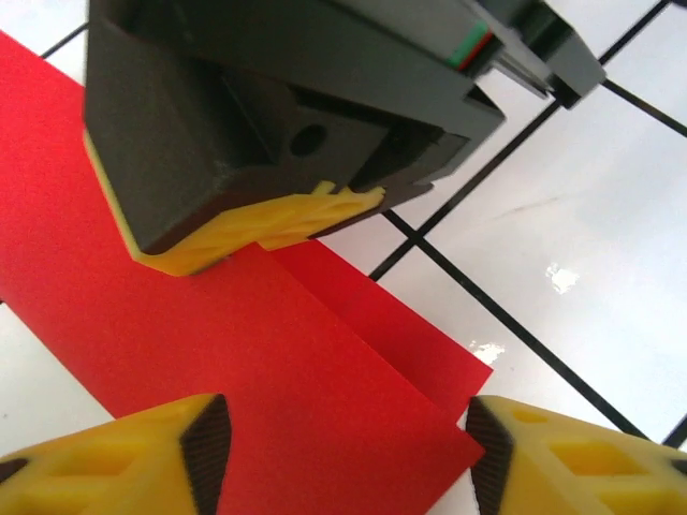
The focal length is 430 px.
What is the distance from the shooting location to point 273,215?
0.08 metres

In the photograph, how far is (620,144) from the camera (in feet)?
0.52

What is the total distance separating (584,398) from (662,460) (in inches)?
3.03

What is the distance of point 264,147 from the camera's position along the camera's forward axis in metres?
0.06

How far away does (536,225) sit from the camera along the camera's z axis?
0.15 meters

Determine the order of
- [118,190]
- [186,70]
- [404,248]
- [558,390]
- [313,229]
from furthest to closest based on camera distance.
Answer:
[404,248], [558,390], [313,229], [118,190], [186,70]

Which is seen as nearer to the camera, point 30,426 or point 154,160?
point 154,160

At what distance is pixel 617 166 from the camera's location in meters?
0.16

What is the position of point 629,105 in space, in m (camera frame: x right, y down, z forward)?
(0.112, -0.060, 0.163)

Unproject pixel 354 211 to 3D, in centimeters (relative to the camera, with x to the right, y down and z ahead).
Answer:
(0.3, -1.1, 9.8)

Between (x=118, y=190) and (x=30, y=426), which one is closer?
(x=118, y=190)

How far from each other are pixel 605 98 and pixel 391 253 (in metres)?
0.11

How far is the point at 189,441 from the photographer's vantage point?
73mm

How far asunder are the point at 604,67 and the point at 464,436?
0.17 metres

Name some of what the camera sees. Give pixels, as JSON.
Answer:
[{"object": "paper", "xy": [215, 354]}]

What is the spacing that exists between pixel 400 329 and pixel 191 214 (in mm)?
92

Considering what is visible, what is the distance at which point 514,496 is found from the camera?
0.07 meters

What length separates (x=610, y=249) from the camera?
0.15 meters
